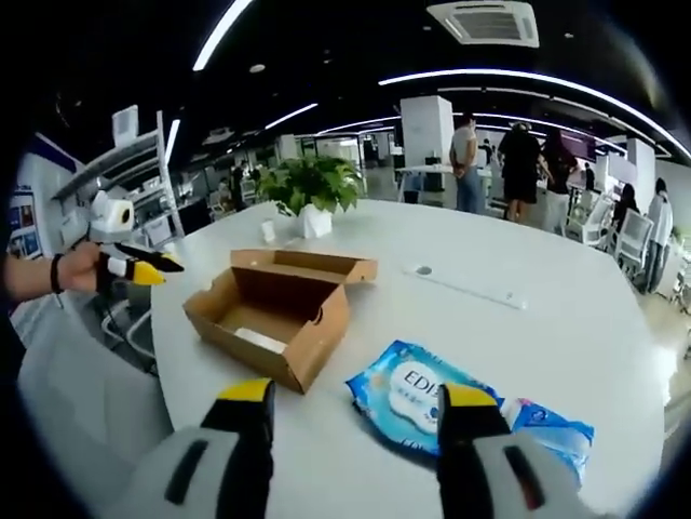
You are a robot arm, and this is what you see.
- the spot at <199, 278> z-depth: 25.5 inches.
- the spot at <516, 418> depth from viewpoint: 6.2 inches.
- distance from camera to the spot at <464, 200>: 96.9 inches.
